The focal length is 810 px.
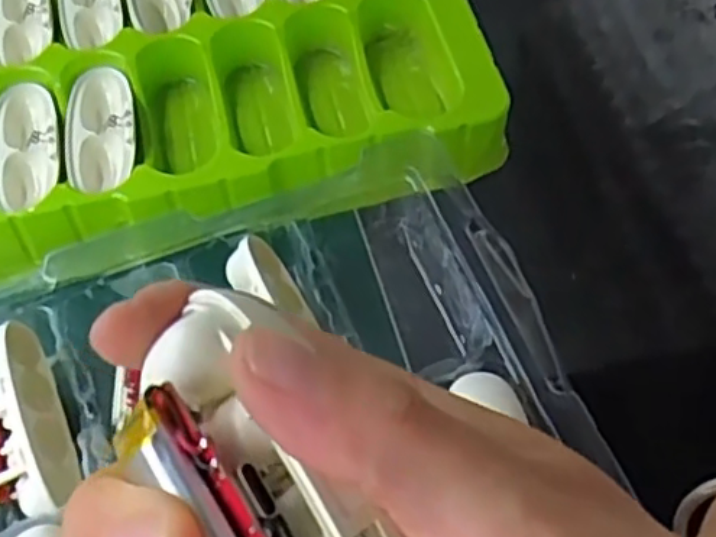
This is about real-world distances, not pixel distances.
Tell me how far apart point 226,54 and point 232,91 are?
1.6cm

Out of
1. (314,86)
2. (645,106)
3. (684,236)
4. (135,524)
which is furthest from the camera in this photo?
(645,106)

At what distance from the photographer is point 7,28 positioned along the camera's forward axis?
35.0 centimetres

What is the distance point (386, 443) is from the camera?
118 mm

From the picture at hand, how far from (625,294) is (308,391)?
0.967m

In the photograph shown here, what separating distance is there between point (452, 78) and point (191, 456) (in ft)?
0.793

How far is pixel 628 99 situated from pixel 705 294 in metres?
0.266

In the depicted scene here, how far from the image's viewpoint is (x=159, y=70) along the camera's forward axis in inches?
13.43

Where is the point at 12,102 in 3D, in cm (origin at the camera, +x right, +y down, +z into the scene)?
(-14.4, -6.9, 32.9)

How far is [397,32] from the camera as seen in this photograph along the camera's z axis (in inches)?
13.85

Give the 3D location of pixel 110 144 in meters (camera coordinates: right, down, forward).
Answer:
(-0.098, -0.049, 0.314)

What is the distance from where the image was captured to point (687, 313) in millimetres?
933

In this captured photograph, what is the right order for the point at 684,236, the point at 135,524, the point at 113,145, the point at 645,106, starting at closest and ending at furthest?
the point at 135,524 < the point at 113,145 < the point at 684,236 < the point at 645,106

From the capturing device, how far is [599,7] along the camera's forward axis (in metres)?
1.150

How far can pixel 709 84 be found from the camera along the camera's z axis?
0.980m

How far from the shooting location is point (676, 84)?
0.989 meters

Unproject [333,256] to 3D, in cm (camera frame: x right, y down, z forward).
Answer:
(-0.9, -0.4, 30.1)

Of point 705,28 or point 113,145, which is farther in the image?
point 705,28

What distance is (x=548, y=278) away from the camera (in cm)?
108.5

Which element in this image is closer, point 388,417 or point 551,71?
point 388,417

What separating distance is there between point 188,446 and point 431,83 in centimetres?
24.7

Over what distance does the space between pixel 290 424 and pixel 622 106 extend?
989 millimetres
